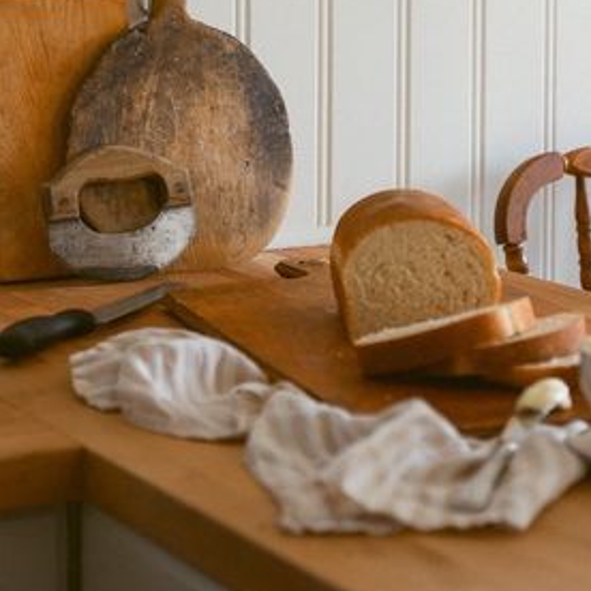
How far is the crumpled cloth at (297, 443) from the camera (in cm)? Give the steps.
Edges: (70, 359), (573, 485)
Real size ≈ 36.3 cm
Apparent size = √((573 − 70)² + (485 − 359)²) = 519 px
Focal length ≈ 1850 px
Depth = focal length × real size ÷ apparent size = 1850 × 36.3 ÷ 519 = 129.4 cm
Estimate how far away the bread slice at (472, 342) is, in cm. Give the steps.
Edges: (423, 370), (530, 302)
Real size ≈ 10.3 cm
Apparent size = √((530 − 423)² + (370 − 302)²) = 127 px
Depth = focal length × real size ÷ apparent size = 1850 × 10.3 ÷ 127 = 150.0 cm
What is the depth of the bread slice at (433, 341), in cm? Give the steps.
Edges: (358, 363), (512, 327)
Real size ≈ 12.8 cm
Apparent size = √((512 − 358)² + (363 − 327)²) = 158 px
Depth = focal length × real size ÷ apparent size = 1850 × 12.8 ÷ 158 = 149.9 cm
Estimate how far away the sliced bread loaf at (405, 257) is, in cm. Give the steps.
Edges: (333, 294), (494, 253)
Real size ≈ 15.0 cm
Apparent size = √((494 − 333)² + (294 − 253)²) = 166 px
Depth = focal length × real size ÷ apparent size = 1850 × 15.0 ÷ 166 = 167.2 cm
